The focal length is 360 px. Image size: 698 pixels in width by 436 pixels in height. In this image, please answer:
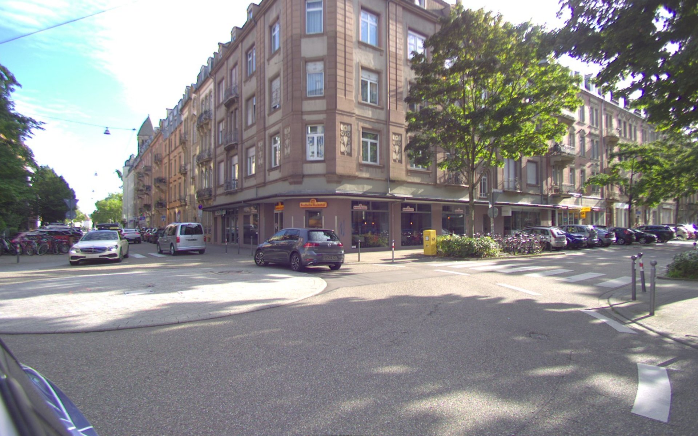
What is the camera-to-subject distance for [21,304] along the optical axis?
21.8 ft

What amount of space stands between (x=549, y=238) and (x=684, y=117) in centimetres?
1200

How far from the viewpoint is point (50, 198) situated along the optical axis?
230 feet

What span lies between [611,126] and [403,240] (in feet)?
118

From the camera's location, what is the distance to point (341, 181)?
2008cm

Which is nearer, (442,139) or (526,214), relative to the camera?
(442,139)

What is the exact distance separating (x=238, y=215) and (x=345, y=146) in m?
14.2

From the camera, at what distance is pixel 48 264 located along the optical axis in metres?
16.9

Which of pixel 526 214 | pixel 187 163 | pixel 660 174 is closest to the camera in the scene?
pixel 660 174

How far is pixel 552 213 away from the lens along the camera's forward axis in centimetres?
3346

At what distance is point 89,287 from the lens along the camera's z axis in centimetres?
820

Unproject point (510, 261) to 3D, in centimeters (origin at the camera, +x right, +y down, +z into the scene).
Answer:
(799, 207, 1736)

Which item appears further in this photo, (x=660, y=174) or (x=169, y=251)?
(x=660, y=174)

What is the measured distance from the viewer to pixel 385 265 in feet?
50.0

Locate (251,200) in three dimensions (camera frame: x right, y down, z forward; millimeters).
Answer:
(-6525, -1142, 25610)

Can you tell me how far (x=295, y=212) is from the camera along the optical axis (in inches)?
796

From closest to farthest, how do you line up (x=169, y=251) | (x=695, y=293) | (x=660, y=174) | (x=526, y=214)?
(x=695, y=293) → (x=169, y=251) → (x=660, y=174) → (x=526, y=214)

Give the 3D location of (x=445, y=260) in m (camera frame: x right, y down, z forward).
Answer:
(4.91, 2.04, 17.41)

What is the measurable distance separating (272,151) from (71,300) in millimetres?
17399

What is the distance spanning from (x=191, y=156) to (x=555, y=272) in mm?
38055

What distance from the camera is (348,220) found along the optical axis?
20.2 m

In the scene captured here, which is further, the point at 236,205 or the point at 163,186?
the point at 163,186

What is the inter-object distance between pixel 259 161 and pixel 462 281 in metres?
17.7
